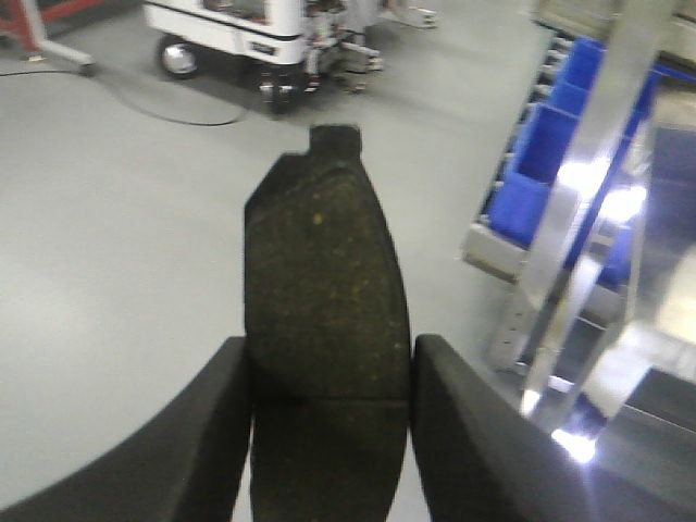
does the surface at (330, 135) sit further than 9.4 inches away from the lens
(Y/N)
N.
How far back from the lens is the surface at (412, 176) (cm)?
Relative to the camera, the surface at (412, 176) sits at a depth of 185.6 centimeters.
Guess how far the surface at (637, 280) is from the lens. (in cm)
The range from the camera to the surface at (637, 280) is 46.0 centimeters.
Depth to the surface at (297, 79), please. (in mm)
The surface at (297, 79) lies at roughly 2130 millimeters from the camera.
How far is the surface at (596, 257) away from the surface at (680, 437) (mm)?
From the surface at (596, 257) to the surface at (680, 437) it is 416 millimeters.
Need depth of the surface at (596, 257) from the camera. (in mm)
The surface at (596, 257) lies at roughly 1032 millimeters from the camera.
